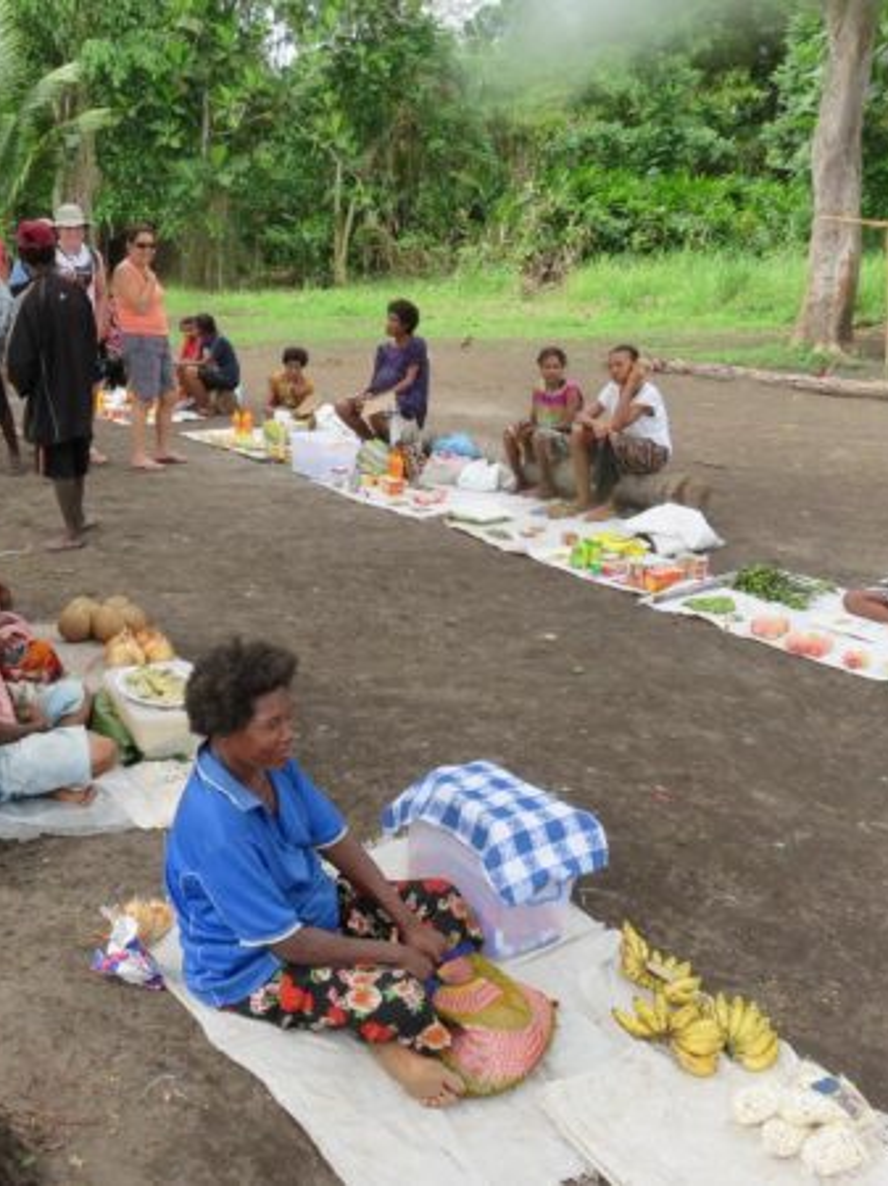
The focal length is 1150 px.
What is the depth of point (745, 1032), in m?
2.900
